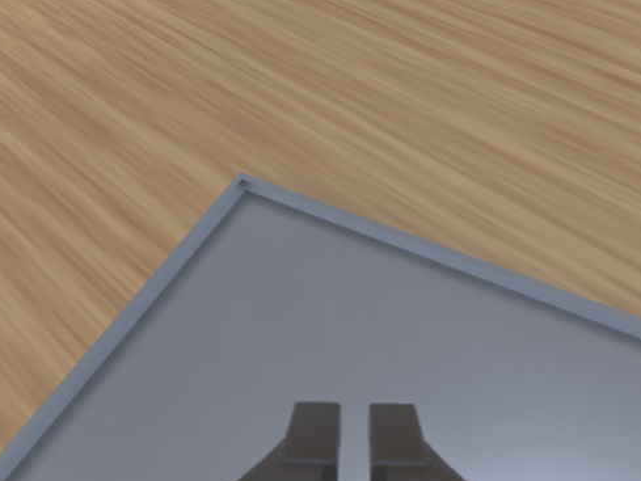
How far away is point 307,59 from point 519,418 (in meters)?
0.22

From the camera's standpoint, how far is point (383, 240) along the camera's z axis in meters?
0.27

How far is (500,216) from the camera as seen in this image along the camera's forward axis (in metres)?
0.27

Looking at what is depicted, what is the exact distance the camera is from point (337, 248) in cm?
27.2

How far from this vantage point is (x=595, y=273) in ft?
0.81

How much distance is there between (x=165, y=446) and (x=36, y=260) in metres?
0.12

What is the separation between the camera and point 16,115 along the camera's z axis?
369mm

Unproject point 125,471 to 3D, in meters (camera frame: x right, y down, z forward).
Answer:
(-0.067, 0.079, 0.229)

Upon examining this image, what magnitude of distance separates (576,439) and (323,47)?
0.781ft

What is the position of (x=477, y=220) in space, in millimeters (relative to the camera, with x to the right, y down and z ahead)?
(64, -8, 272)

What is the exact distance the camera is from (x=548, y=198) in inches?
10.75

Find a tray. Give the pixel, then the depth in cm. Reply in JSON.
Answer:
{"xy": [357, 329], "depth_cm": 24.7}

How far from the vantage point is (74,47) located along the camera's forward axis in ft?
1.31

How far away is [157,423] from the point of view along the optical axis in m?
0.24
